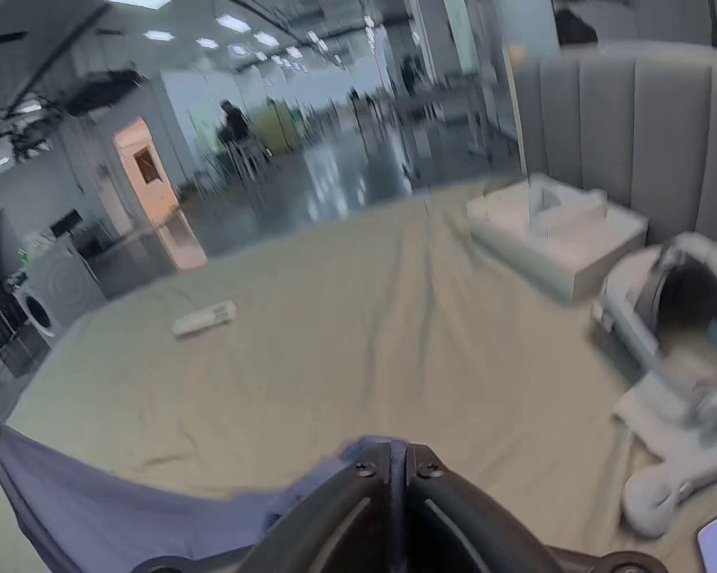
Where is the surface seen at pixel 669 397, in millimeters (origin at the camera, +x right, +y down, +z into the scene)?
(328, 112, 223)

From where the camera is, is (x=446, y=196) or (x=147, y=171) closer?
(x=446, y=196)

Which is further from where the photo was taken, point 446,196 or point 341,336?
point 446,196

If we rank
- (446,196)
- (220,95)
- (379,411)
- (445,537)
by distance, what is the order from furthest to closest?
1. (220,95)
2. (446,196)
3. (379,411)
4. (445,537)

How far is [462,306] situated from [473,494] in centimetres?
41.9

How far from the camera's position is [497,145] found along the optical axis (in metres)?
3.23

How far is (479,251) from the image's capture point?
1.884 feet

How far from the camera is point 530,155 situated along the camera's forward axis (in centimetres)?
80.1

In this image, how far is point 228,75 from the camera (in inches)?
219.93

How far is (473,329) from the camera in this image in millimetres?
423

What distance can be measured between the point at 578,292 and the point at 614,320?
0.09 metres

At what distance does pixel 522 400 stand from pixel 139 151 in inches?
323.01

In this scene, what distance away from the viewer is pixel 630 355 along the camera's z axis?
0.30 meters

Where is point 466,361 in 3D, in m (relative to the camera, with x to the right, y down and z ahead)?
(0.135, 0.093, 0.384)

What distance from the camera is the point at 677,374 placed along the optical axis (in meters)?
0.21

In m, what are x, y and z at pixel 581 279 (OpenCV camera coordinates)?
(0.312, -0.015, 0.387)

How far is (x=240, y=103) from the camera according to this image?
230.57 inches

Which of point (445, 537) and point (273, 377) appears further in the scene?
point (273, 377)

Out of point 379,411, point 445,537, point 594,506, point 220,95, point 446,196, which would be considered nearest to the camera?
point 445,537

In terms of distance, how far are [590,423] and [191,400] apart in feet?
1.85

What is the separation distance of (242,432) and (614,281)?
52.3 centimetres

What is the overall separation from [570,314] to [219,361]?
572mm

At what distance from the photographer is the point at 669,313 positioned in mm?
255
